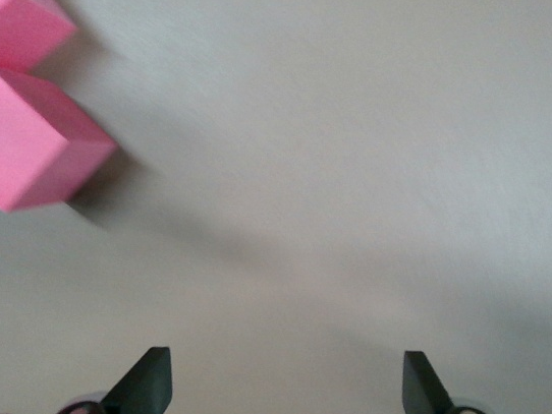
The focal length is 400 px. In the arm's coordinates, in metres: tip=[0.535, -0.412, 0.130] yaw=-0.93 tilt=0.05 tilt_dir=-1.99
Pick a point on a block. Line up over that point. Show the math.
Block: at (43, 145)
Spot straight below the gripper: (294, 281)
Offset right in the picture ≈ -0.140 m
Offset up in the picture ≈ 0.100 m
Picture right, in the arm's axes = (cos(yaw), sin(yaw)) = (cos(-0.93), sin(-0.93)) = (0.598, -0.802)
Picture up, in the arm's axes = (-sin(yaw), cos(yaw)) = (0.802, 0.598)
Move = offset right × picture right + offset up × picture up = -0.140 × (0.598, -0.802) + 0.100 × (0.802, 0.598) = (-0.004, 0.172) m
Target = tip + move = (0.535, -0.412) + (-0.004, 0.172) = (0.531, -0.240) m
Distance to move = √((-0.004)² + 0.172²) = 0.172 m
Lined up to begin with (within 0.02 m)? 0.172 ≥ 0.02, so no
